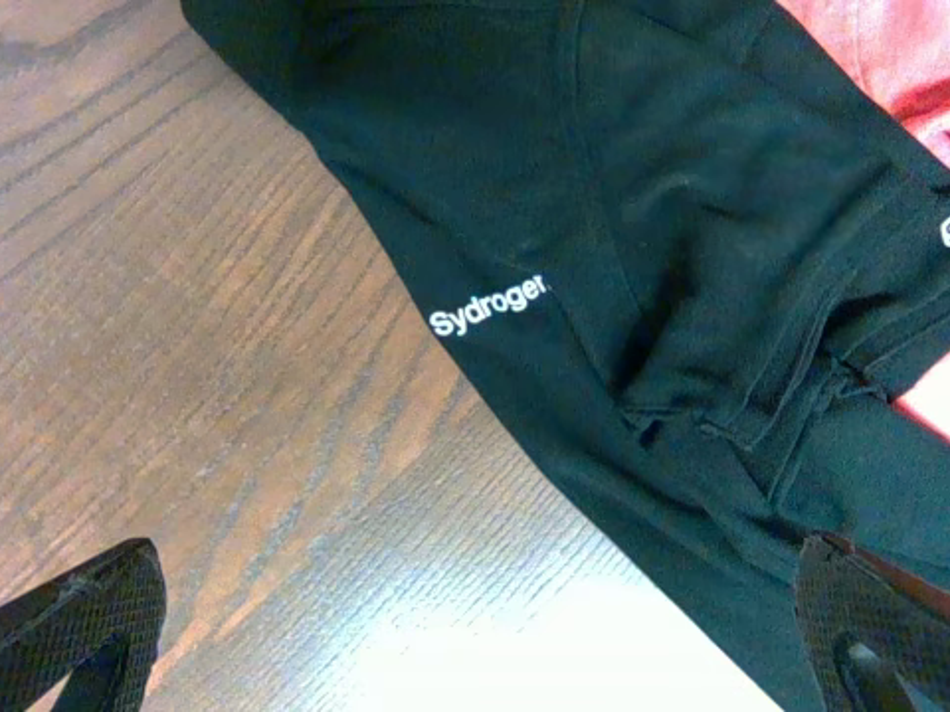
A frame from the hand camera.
1. I'm aiming for the black fabric garment at x=697, y=297: left or right from here?
A: left
B: right
B
2. Can you confirm the red-pink cloth at x=915, y=60 lies to the right of the end effector?
A: No
B: Yes
B
3. Still short of the black fabric garment at x=697, y=297 after the jaws advance 50 centimeters straight ahead?
A: No
B: Yes
A
4. Forward gap along the gripper's pointing direction between gripper tips and the red-pink cloth at x=915, y=60?
A: 86.2 centimeters
B: 25.9 centimeters
C: 47.3 centimeters
B
